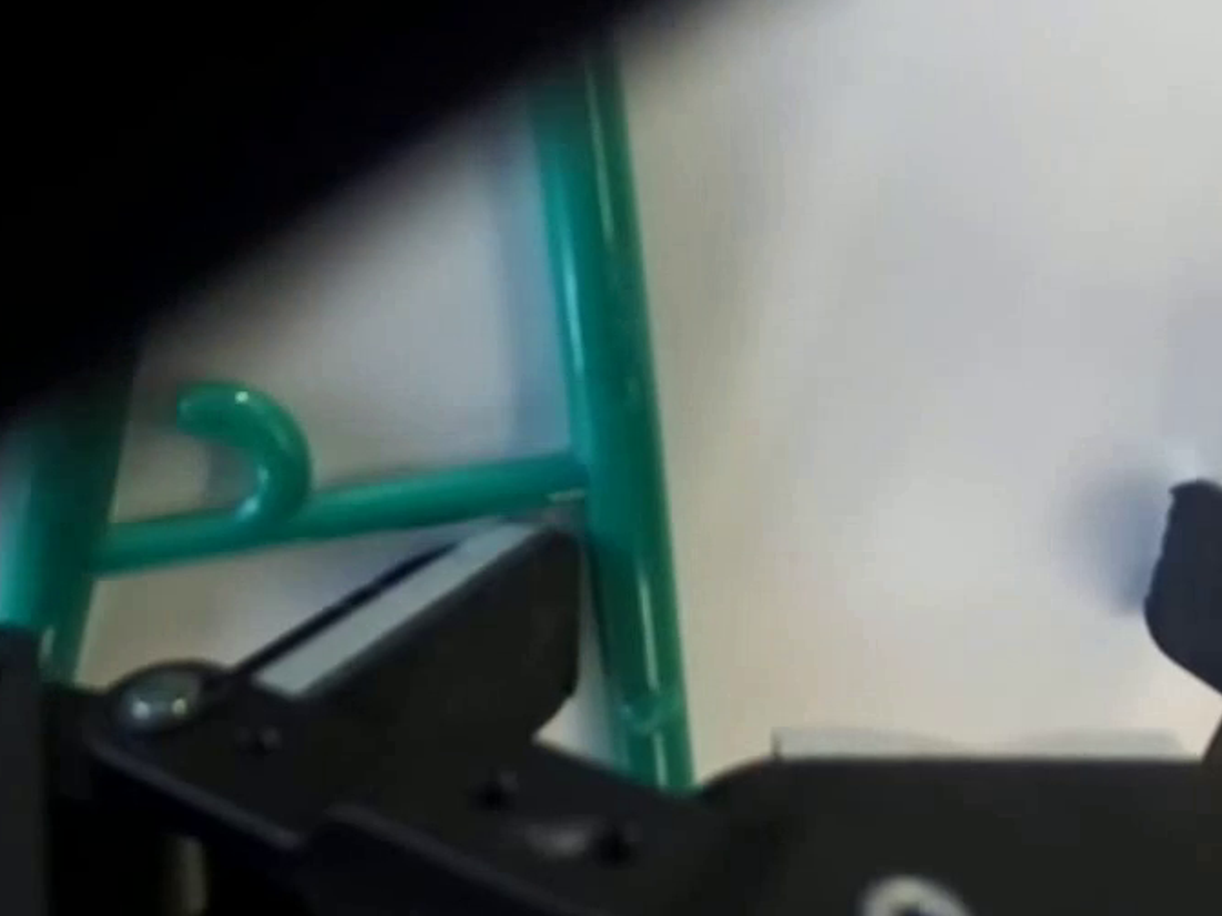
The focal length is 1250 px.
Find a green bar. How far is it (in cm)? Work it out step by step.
Location: (467, 492)
Opposite edges: (97, 549), (584, 476)
Size in pixels = sqrt((584 - 97)^2 + (549 - 476)^2) = 492 px
Real size: about 5.0 cm
Depth = focal length * real size / size in pixels = 1250 * 5.0 / 492 = 12.7 cm
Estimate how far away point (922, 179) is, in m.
0.125
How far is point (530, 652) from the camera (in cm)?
12.5
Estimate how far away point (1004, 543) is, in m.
0.138
